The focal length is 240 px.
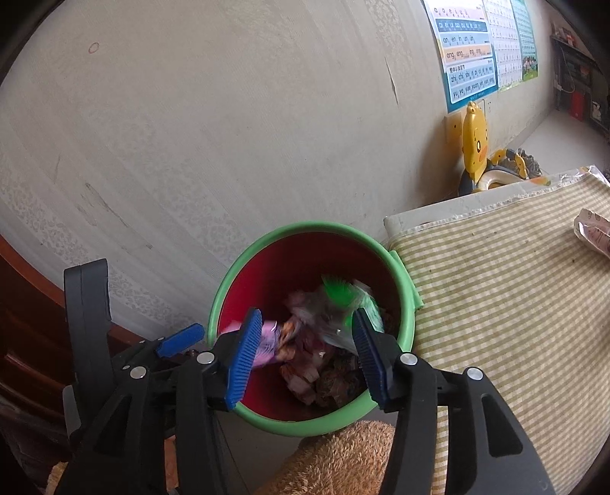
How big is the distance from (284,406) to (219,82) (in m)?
0.475

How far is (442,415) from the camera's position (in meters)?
0.144

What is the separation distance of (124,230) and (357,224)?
1.747ft

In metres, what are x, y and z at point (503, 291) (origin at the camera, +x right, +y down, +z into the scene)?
(0.207, 0.036, 0.179)

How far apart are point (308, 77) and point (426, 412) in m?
0.436

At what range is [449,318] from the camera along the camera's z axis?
7.61 inches

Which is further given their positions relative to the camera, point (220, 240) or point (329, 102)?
point (220, 240)

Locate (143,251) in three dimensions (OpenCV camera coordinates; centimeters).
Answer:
(-31.9, -1.1, 37.8)

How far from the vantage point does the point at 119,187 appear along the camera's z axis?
286 millimetres

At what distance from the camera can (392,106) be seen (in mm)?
407

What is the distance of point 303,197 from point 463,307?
36.7 centimetres

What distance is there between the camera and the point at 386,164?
0.506 m

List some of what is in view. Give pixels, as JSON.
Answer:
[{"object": "blurred green-and-clear wrapper", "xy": [343, 301]}]

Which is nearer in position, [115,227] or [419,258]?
[419,258]

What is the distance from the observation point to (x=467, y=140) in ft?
1.527

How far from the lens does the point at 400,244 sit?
0.262 metres

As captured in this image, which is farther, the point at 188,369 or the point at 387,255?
the point at 387,255

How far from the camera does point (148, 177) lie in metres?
0.305
